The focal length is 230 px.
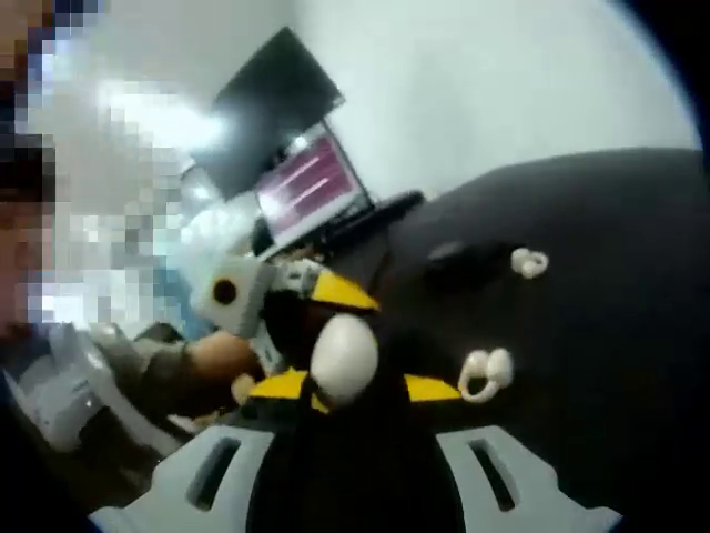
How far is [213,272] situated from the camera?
18.3cm

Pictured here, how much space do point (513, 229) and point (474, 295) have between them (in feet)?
0.400

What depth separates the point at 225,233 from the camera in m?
2.541

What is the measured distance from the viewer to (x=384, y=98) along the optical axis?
94.9 cm

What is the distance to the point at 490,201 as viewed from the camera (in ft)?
1.173

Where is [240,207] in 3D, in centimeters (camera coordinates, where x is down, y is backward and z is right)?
(-74.2, -256.1, -141.0)

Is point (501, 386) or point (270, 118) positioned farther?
point (270, 118)

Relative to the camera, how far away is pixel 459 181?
3.016 ft

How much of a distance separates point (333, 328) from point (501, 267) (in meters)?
0.149

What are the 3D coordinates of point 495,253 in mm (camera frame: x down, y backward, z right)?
(-14, -196, 133)

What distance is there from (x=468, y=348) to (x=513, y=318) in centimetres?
3.4

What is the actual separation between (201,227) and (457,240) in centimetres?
302.4

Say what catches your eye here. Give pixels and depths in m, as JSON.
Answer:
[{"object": "loose earphone", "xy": [485, 374], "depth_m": 0.090}]

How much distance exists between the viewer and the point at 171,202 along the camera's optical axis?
89.32 inches

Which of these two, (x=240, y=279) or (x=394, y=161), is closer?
(x=240, y=279)

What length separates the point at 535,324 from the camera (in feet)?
0.335

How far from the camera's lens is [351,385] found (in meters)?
0.104

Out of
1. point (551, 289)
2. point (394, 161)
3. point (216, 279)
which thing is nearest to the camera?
point (551, 289)
